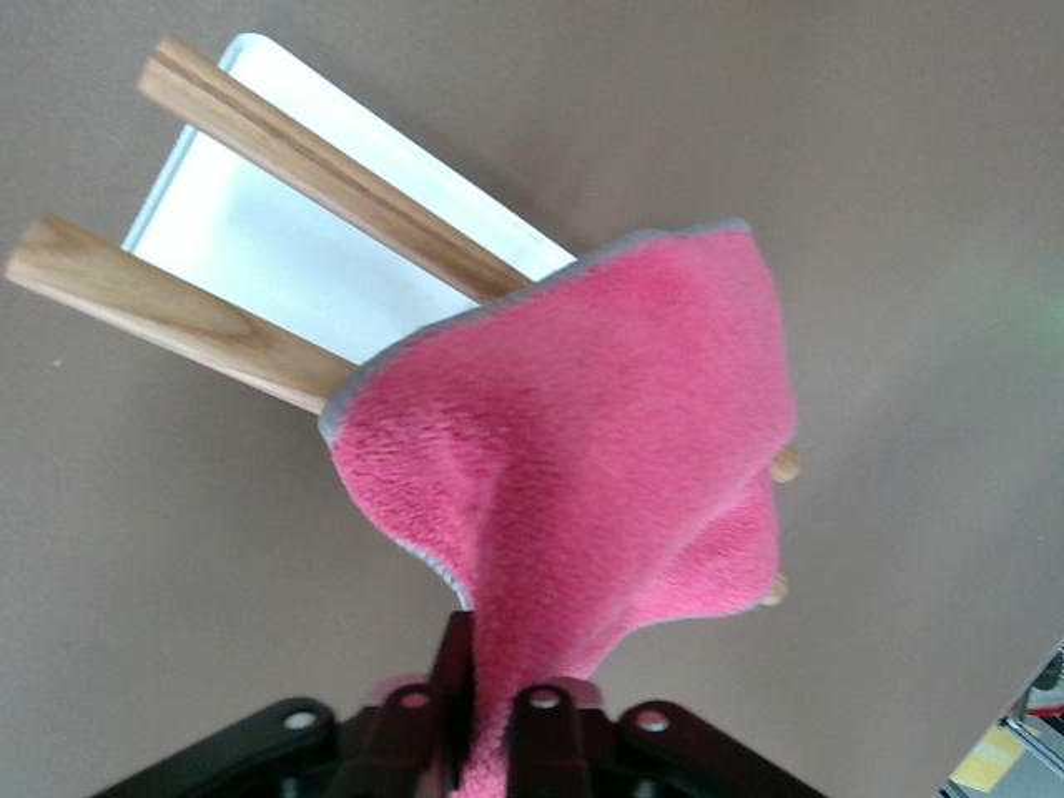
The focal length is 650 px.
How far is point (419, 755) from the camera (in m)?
0.094
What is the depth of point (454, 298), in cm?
27.8
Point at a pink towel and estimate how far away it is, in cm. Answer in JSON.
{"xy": [567, 441], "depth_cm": 13.5}
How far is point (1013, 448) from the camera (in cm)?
46.4
